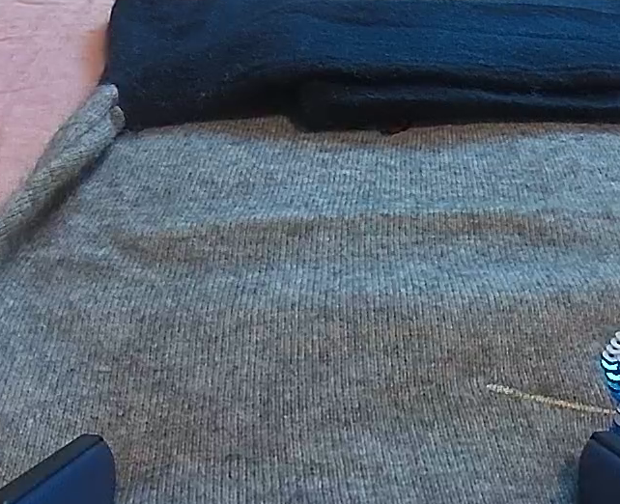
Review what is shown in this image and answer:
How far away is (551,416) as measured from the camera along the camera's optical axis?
148 mm

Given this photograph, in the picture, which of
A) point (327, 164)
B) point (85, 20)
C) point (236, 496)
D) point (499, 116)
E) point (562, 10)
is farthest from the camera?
point (85, 20)

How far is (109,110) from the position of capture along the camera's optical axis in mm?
243

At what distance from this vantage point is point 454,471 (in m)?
0.14

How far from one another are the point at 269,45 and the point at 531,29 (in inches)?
4.57

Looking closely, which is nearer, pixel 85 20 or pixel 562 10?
pixel 562 10

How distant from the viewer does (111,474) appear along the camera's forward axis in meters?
0.13

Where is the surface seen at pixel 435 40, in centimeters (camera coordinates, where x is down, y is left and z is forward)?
(-8.6, -5.0, 28.1)

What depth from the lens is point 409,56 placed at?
0.27 metres

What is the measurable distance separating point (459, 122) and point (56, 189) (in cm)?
14.2

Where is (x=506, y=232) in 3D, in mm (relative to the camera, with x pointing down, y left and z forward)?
(-6, -55, 199)

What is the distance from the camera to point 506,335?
0.17 metres

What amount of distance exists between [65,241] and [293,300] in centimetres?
7.2

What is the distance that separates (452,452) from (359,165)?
0.371 feet

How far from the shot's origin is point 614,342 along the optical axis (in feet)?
0.54

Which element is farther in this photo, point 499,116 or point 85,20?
point 85,20

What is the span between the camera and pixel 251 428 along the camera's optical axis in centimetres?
14.8

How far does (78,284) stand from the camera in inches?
7.33

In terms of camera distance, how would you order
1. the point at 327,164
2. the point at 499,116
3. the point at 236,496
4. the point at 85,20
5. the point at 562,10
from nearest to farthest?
the point at 236,496
the point at 327,164
the point at 499,116
the point at 562,10
the point at 85,20

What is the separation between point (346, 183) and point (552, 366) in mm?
90

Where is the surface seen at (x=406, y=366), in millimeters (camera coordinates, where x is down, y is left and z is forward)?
(26, -21, 160)

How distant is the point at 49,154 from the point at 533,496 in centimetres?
17.2

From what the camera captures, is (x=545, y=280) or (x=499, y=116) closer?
(x=545, y=280)
